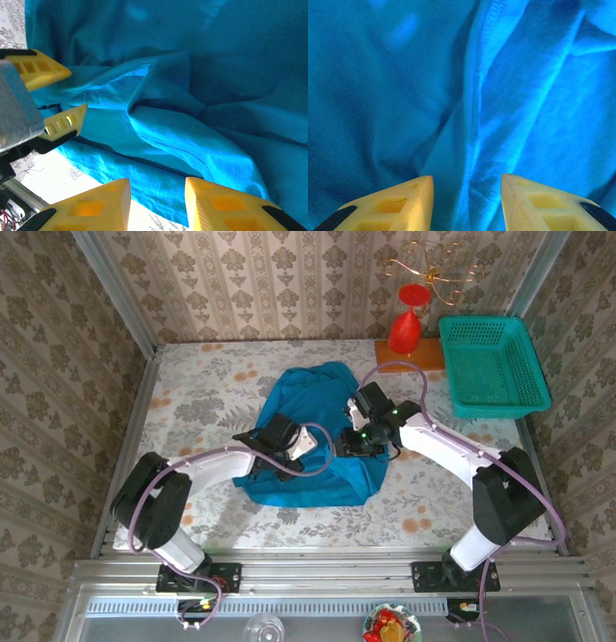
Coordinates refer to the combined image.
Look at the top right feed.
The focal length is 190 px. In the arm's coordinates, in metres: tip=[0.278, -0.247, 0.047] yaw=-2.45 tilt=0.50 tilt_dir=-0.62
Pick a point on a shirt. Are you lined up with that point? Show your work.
Shirt: at (525, 96)
Going straight down, the gripper lands at: (469, 177)
Gap right in the image ~ 0.032 m
Gap up in the image ~ 0.045 m
Image right, in the arm's axes = (cos(yaw), sin(yaw)) = (cos(-2.45), sin(-2.45)) = (-0.770, -0.638)
Image up, in the arm's axes = (-sin(yaw), cos(yaw)) = (0.638, -0.770)
Move = gap right * image right + gap up * image up = 0.032 * (-0.770, -0.638) + 0.045 * (0.638, -0.770) = (0.004, -0.055) m
Goal = tip + move = (0.278, -0.247) + (0.004, -0.055) = (0.282, -0.302) m
Length of the move = sqrt(0.004**2 + (-0.055)**2) = 0.055 m
Lined up (within 0.02 m)? 0.055 >= 0.02, so no
